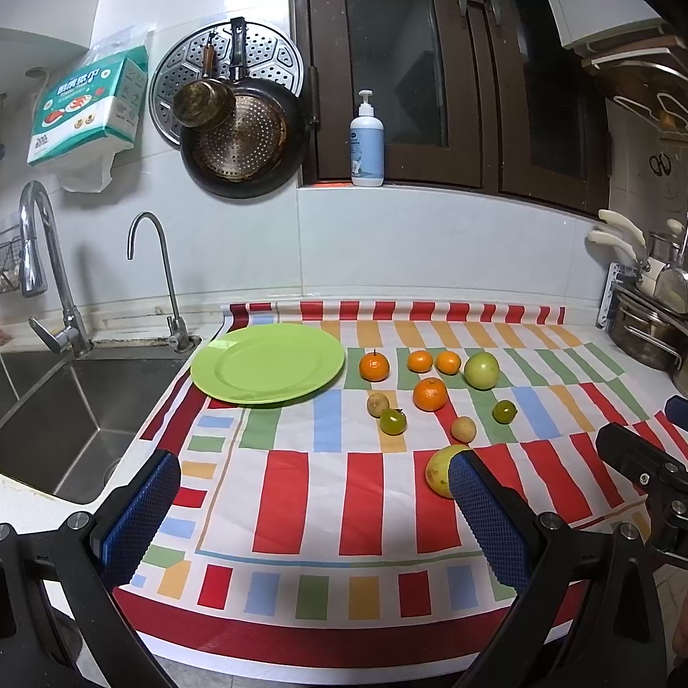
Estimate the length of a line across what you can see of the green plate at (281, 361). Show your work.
True size ≈ 21.8 cm
Edges: (191, 373), (344, 354)
Size in the image = √((344 - 191)² + (373 - 354)²) = 154 px
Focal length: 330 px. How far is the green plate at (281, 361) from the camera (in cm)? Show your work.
Depth = focal length × true size / size in the image = 330 × 21.8 / 154 = 46.7 cm
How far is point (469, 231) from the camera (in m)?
0.528
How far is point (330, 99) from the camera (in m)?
0.474
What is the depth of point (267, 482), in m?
0.291
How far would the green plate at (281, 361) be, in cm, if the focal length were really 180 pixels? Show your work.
Depth = focal length × true size / size in the image = 180 × 21.8 / 154 = 25.5 cm
